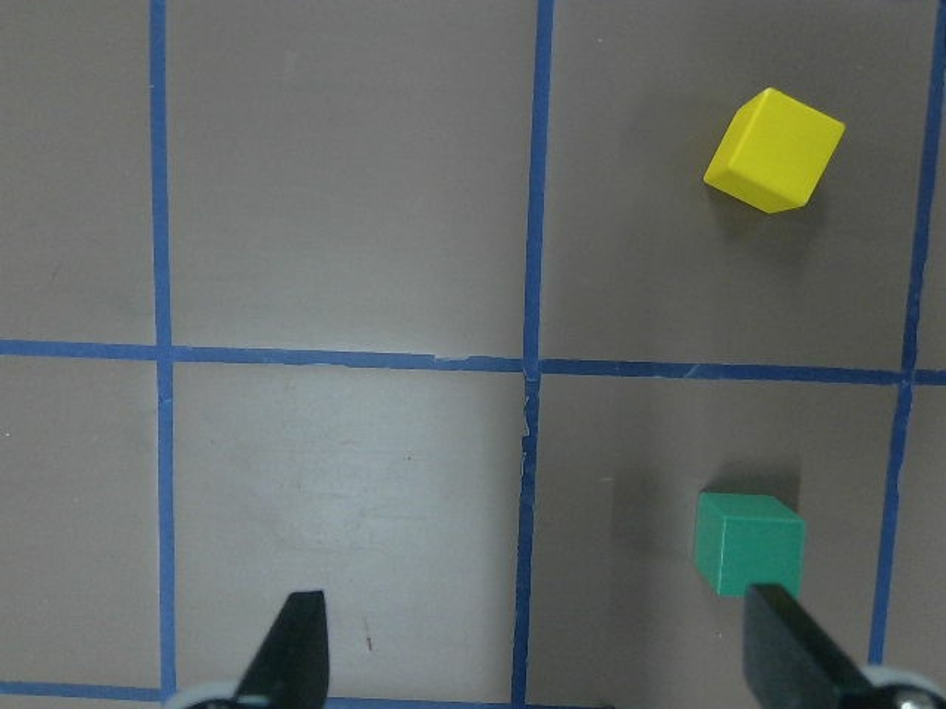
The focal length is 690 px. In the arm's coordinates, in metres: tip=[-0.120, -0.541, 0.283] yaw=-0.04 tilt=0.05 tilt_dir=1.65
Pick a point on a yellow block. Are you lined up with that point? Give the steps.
Yellow block: pixel (772, 149)
Where the gripper would land: (502, 418)
Gap right in the picture ≈ 0.150 m
Gap up in the picture ≈ 0.157 m
Picture right, in the arm's axes = (cos(yaw), sin(yaw)) = (cos(-0.04), sin(-0.04)) = (0.999, -0.040)
Picture up, in the arm's axes = (-sin(yaw), cos(yaw)) = (0.040, 0.999)
Move = gap right × picture right + gap up × picture up = 0.150 × (0.999, -0.040) + 0.157 × (0.040, 0.999) = (0.156, 0.151) m
New position = tip + move = (-0.120, -0.541) + (0.156, 0.151) = (0.036, -0.390) m
Length of the move = √(0.156² + 0.151²) = 0.217 m
Lined up (within 0.02 m)? 0.217 ≥ 0.02, so no
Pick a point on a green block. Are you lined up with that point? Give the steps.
Green block: pixel (750, 542)
Where the gripper would land: (502, 418)
Gap right in the picture ≈ 0.143 m
Gap up in the picture ≈ -0.068 m
Picture right, in the arm's axes = (cos(yaw), sin(yaw)) = (cos(-0.04), sin(-0.04)) = (0.999, -0.040)
Picture up, in the arm's axes = (-sin(yaw), cos(yaw)) = (0.040, 0.999)
Move = gap right × picture right + gap up × picture up = 0.143 × (0.999, -0.040) + (-0.068) × (0.040, 0.999) = (0.140, -0.074) m
New position = tip + move = (-0.120, -0.541) + (0.140, -0.074) = (0.020, -0.615) m
Length of the move = √(0.140² + (-0.074)²) = 0.158 m
Lined up (within 0.02 m)? 0.158 ≥ 0.02, so no
